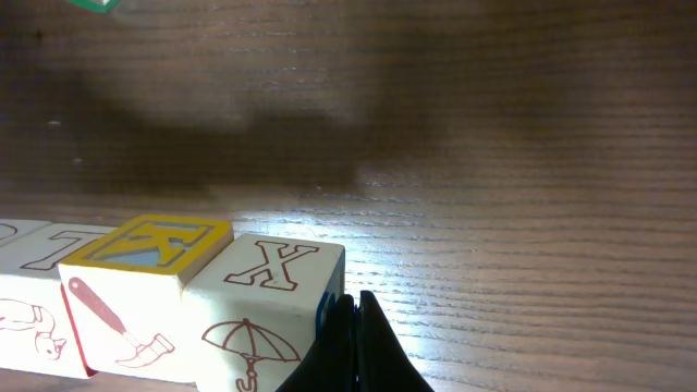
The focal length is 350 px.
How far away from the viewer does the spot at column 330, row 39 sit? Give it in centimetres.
13.1 centimetres
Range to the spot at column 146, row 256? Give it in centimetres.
8.8 centimetres
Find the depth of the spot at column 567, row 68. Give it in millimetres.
124 millimetres
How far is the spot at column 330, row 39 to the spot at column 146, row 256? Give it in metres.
0.096 metres
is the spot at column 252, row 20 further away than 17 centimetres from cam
No
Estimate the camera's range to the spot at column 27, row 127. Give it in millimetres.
152 millimetres
